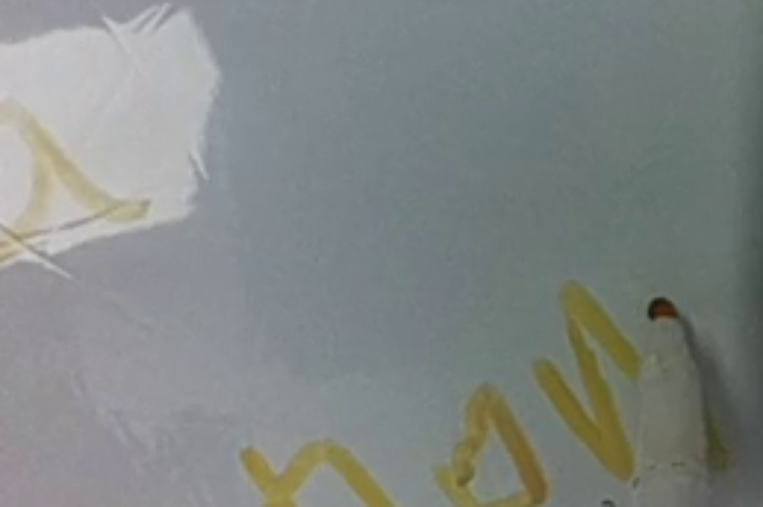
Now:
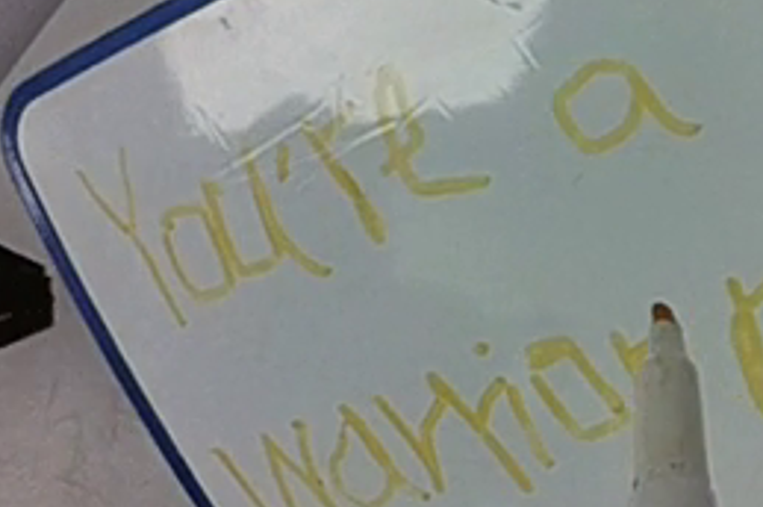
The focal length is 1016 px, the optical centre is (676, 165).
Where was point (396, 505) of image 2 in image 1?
out of view
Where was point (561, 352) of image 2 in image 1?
out of view
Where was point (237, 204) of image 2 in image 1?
out of view
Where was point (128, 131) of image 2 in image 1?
out of view
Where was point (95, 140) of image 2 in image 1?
out of view
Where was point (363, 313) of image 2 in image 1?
out of view
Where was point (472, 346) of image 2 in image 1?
out of view
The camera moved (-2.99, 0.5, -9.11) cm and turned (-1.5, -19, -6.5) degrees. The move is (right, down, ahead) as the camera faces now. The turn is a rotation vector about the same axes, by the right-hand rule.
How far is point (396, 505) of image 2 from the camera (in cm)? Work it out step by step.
Same point in image 1: out of view, so can't triangulate
Estimated depth ~ 26.4 cm
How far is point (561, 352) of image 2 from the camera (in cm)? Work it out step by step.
Same point in image 1: out of view, so can't triangulate
Estimated depth ~ 24.1 cm
